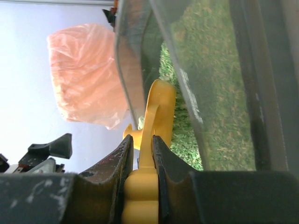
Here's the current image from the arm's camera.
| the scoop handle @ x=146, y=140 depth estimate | 12.8 cm |
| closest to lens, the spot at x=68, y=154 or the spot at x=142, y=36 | the spot at x=142, y=36 |
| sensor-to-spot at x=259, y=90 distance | 10.3 cm |
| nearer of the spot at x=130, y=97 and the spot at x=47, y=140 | the spot at x=130, y=97 |
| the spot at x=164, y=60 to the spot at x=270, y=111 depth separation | 22.7 cm |
